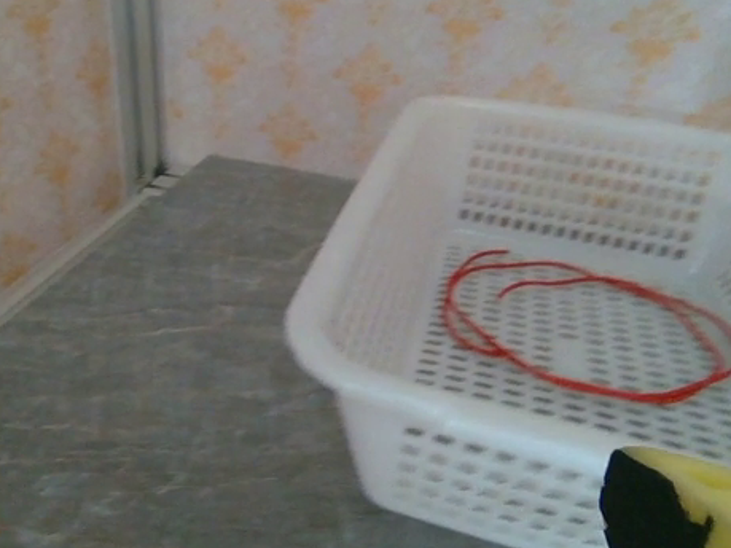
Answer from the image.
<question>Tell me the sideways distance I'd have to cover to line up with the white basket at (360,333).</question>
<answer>3.2 cm to the right</answer>
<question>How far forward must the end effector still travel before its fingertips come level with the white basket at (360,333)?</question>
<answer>roughly 17.8 cm</answer>
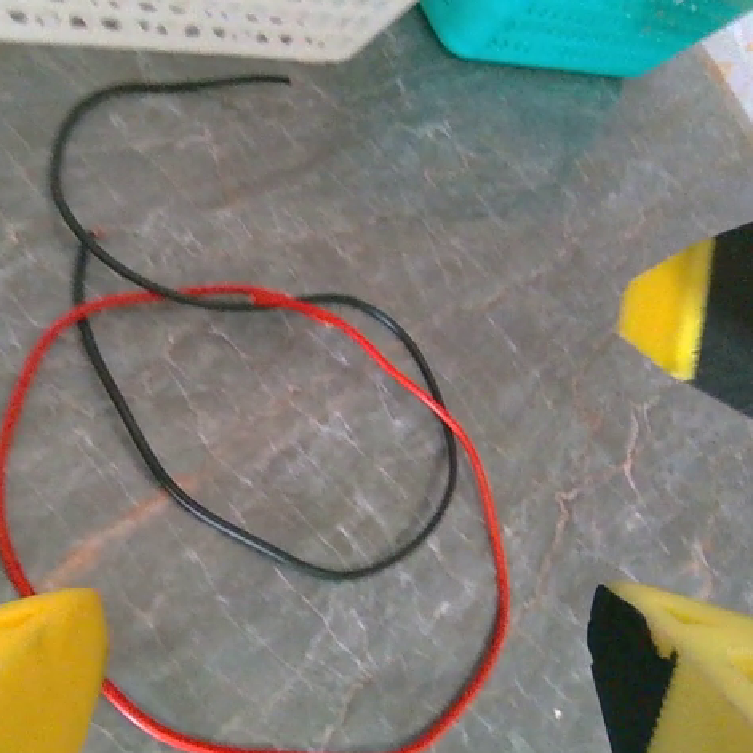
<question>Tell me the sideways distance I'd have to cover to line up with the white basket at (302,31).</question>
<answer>1.8 cm to the left</answer>
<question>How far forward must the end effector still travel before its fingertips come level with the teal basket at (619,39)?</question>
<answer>roughly 35.8 cm</answer>
